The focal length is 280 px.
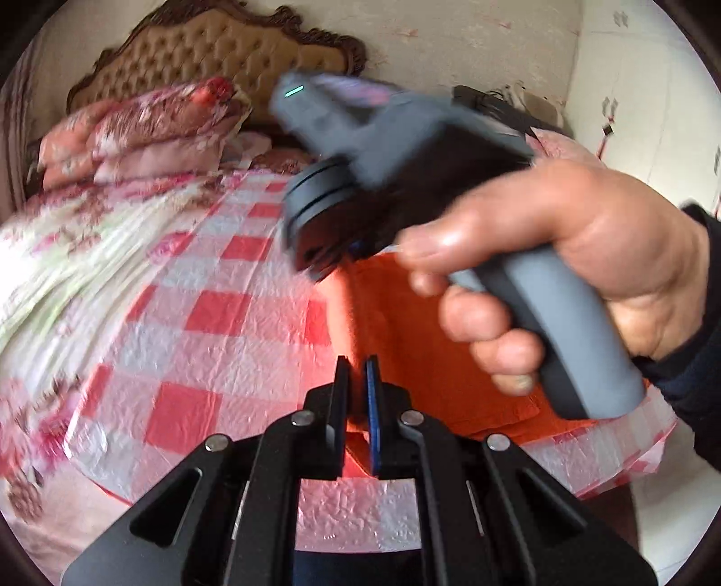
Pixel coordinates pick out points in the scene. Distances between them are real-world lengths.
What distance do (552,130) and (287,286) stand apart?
1543 mm

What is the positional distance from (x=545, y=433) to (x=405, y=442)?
0.196 m

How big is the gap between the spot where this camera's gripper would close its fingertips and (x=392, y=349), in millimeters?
104

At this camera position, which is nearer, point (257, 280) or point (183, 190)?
point (257, 280)

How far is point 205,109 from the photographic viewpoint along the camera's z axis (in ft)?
2.294

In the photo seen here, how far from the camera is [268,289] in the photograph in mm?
281

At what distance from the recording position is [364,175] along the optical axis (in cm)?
8.2

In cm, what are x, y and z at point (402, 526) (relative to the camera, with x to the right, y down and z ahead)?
(2.9, 15.2, 13.8)

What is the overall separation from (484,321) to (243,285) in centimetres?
25.5

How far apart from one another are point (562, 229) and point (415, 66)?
164.0 centimetres

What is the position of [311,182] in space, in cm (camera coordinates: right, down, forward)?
(-1.7, -4.0, 9.0)

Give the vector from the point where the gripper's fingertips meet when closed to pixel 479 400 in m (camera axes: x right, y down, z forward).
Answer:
(0.100, 0.050, 0.074)

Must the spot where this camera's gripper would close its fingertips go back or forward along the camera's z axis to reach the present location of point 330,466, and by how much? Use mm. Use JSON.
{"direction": "back", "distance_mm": 64}

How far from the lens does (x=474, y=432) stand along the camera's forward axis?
0.186 m

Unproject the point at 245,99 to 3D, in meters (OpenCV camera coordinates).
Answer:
(-0.529, -0.924, 0.982)

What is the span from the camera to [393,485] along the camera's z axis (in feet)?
0.524

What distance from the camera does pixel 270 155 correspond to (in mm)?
1127

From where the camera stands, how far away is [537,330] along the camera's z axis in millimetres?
76

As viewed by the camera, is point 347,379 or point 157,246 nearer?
point 347,379

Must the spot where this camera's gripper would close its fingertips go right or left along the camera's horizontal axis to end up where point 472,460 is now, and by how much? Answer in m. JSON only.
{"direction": "right", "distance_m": 0.033}

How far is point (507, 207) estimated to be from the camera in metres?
0.068

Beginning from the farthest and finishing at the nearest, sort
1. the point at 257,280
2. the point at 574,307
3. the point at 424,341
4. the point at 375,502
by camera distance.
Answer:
the point at 257,280 → the point at 424,341 → the point at 375,502 → the point at 574,307

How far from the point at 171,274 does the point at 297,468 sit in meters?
0.296

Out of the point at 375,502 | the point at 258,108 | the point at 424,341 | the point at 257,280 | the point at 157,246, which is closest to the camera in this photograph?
the point at 375,502

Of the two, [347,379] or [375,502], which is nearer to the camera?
[347,379]

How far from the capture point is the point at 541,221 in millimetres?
63

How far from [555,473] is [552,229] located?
0.768 feet
